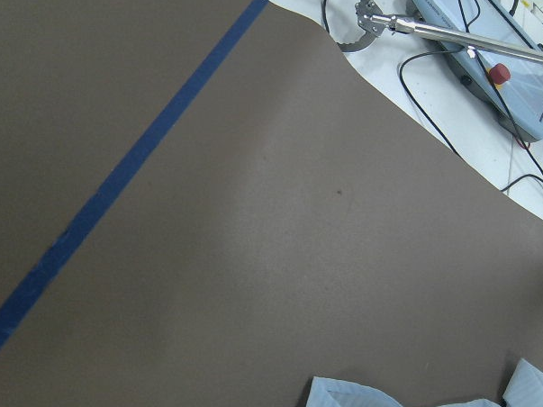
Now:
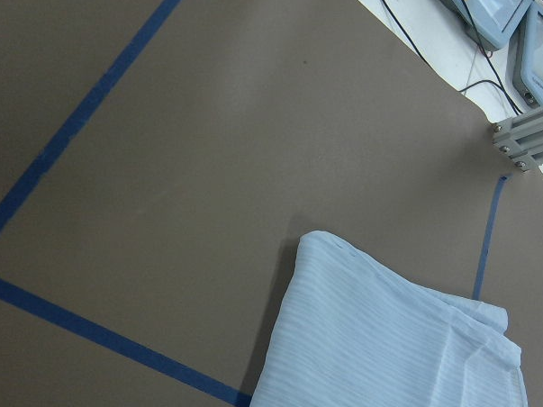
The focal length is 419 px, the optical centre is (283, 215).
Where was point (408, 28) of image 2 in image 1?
[439, 123]
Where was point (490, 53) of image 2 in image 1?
[528, 144]
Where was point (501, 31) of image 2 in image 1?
[538, 120]
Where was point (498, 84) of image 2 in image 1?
[542, 178]
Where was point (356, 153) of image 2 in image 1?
[414, 312]
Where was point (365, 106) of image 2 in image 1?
[418, 242]
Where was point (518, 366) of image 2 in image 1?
out of view
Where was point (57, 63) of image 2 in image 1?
out of view
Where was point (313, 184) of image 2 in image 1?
[362, 371]
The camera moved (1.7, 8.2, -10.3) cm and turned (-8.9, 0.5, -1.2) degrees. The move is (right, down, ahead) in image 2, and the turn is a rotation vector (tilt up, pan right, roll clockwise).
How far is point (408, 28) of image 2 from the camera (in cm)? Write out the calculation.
In image 1: (439, 123)
Lens distortion: small
Without the rotation = (439, 123) rotated by (8.9, -0.5, 1.2) degrees = (445, 56)
Shift in x = 445 - 408 = 37 px
Pixels from centre = 445 - 283 = 162 px
Depth = (focal length × move right - pixels from centre × move ahead) / shift = (419 × 1.7 - 162 × (-10.3)) / 37 = (712.3 - (-1668.6)) / 37 = 2380.9 / 37 = 64.3 cm
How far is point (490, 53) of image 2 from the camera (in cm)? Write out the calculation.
In image 1: (528, 144)
Lens distortion: small
Without the rotation = (528, 144) rotated by (8.9, -0.5, 1.2) degrees = (535, 81)
Shift in x = 535 - 490 = 45 px
Pixels from centre = 535 - 283 = 252 px
Depth = (focal length × move right - pixels from centre × move ahead) / shift = (419 × 1.7 - 252 × (-10.3)) / 45 = (712.3 - (-2595.6)) / 45 = 3307.9 / 45 = 73.5 cm
